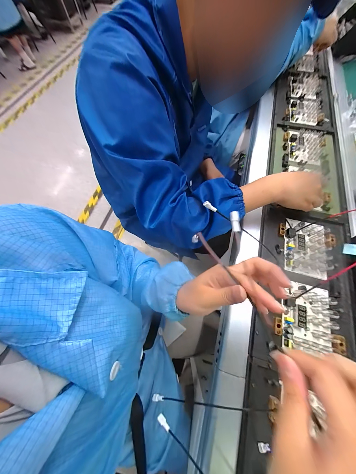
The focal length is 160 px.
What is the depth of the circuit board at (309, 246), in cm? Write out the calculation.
Opposite edges: (315, 223), (315, 279)
Real size ≈ 12.8 cm
Size in the image = 279 - 223 = 56 px
Depth = focal length × real size / size in the image = 160 × 12.8 / 56 = 36.6 cm
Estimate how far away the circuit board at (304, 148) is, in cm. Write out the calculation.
Opposite edges: (287, 144), (325, 144)
Real size ≈ 11.7 cm
Size in the image = 325 - 287 = 38 px
Depth = focal length × real size / size in the image = 160 × 11.7 / 38 = 49.3 cm
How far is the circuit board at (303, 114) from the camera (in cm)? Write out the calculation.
Opposite edges: (289, 112), (321, 112)
Real size ≈ 11.3 cm
Size in the image = 321 - 289 = 32 px
Depth = focal length × real size / size in the image = 160 × 11.3 / 32 = 56.5 cm
